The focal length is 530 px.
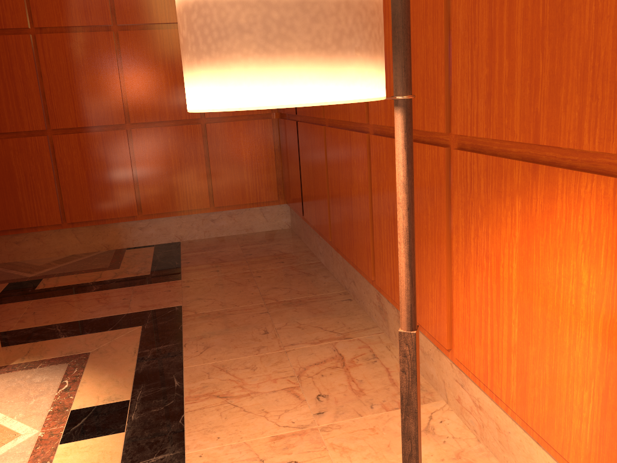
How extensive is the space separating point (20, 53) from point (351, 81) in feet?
14.4

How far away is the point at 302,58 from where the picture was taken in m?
0.66

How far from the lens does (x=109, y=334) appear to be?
3007 millimetres

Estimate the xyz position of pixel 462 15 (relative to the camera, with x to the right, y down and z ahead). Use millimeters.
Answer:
(468, -590, 1622)

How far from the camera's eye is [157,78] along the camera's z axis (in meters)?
4.52

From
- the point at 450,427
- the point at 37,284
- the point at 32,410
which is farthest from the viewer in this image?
the point at 37,284

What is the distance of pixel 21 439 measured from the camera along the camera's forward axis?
210 cm

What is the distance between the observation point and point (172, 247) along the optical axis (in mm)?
4702

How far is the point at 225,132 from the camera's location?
4742 mm

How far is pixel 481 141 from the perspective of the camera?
1636mm

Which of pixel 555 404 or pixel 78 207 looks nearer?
pixel 555 404

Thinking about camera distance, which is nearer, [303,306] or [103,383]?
[103,383]

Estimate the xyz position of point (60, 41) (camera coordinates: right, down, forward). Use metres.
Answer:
(-2.00, -1.35, 4.30)

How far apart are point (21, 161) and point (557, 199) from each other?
14.1 ft

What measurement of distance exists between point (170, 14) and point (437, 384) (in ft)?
12.0

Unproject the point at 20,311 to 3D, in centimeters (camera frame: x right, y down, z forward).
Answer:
(-186, 65, 344)

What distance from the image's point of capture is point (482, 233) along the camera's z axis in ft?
5.41

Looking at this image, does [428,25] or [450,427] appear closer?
[428,25]

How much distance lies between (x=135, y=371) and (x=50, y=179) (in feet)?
8.33

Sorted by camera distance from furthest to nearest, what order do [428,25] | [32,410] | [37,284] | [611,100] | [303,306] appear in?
[37,284] > [303,306] > [32,410] > [428,25] > [611,100]

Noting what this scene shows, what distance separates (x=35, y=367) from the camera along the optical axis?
268cm

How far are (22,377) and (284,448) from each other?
4.77 ft

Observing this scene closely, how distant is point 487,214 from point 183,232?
3680mm
